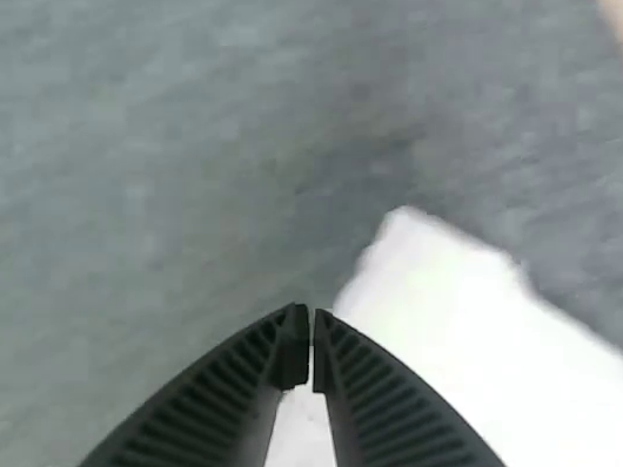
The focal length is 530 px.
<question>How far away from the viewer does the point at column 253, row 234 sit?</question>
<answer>Approximately 21.6 cm.</answer>
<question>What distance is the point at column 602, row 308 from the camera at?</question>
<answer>23.1 cm, roughly.</answer>
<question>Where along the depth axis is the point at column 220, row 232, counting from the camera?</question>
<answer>About 21.5 cm.</answer>
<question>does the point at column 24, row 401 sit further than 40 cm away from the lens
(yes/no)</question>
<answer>No.</answer>
